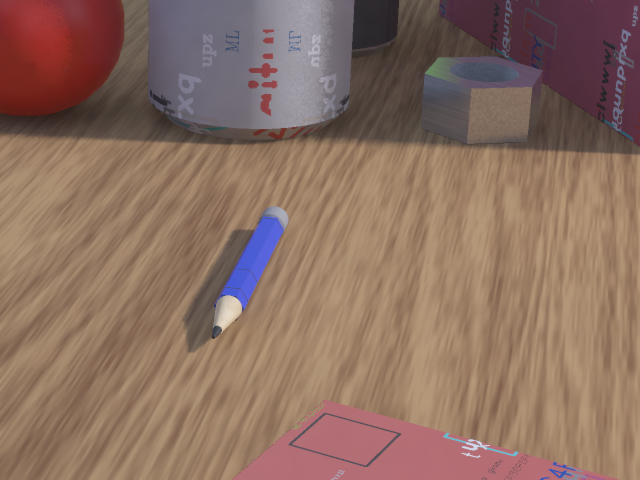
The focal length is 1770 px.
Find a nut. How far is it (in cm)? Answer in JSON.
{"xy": [481, 100], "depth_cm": 61.1}
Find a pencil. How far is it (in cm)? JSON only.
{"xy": [249, 268], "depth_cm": 48.3}
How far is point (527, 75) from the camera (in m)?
0.626
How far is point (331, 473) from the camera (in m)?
0.337
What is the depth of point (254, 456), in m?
0.401
